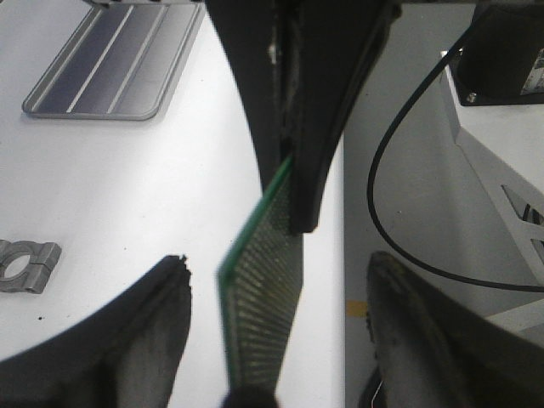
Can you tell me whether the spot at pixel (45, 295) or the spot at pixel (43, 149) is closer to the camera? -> the spot at pixel (45, 295)
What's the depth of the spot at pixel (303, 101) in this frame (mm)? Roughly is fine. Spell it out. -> one hundred thirteen millimetres
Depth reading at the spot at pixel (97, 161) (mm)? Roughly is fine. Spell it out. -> three hundred ninety-one millimetres
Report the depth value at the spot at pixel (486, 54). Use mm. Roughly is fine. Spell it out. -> three hundred sixty-five millimetres
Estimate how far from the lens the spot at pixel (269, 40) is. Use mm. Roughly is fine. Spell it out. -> one hundred twelve millimetres
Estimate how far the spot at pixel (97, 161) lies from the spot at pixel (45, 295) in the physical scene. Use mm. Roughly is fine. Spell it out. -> one hundred thirty-two millimetres
